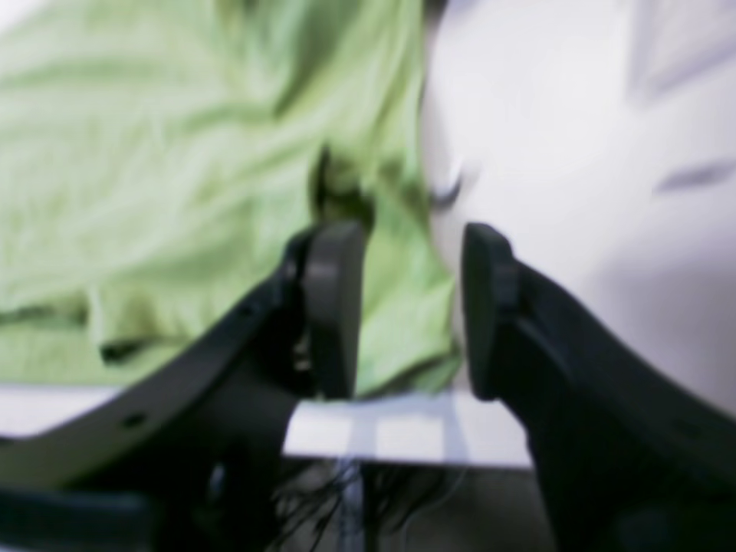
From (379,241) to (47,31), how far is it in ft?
0.916

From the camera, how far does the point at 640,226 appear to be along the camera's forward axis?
0.169 meters

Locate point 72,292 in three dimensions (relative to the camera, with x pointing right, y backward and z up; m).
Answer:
(-0.169, -0.258, -0.010)

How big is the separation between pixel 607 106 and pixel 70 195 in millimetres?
307

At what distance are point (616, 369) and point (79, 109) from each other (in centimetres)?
33.3

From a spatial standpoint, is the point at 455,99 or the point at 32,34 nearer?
the point at 455,99

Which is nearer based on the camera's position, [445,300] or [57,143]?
[445,300]

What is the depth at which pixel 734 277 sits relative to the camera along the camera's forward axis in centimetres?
15.6

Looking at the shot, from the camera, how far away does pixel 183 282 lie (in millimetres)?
238

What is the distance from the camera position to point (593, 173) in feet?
0.583

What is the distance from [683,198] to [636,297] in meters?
0.046

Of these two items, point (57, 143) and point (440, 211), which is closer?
point (440, 211)

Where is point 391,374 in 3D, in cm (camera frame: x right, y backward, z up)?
(1.1, -19.0, -4.4)

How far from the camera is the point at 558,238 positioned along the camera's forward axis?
0.180 meters

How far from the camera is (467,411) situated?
0.184 metres

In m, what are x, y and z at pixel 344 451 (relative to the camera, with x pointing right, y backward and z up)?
(-0.011, -0.202, -0.083)

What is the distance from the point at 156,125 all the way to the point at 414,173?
6.43 inches

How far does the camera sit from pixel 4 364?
0.278 metres

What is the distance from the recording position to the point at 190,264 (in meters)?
0.237

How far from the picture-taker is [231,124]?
0.794 ft

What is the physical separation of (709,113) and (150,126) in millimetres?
290
